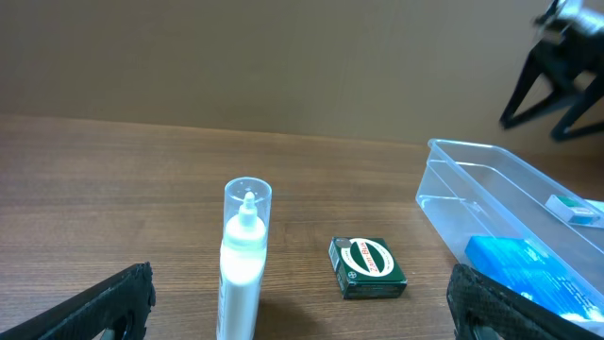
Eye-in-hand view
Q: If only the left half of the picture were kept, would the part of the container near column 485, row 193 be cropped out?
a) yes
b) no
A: a) yes
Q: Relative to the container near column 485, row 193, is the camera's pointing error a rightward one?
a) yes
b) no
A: b) no
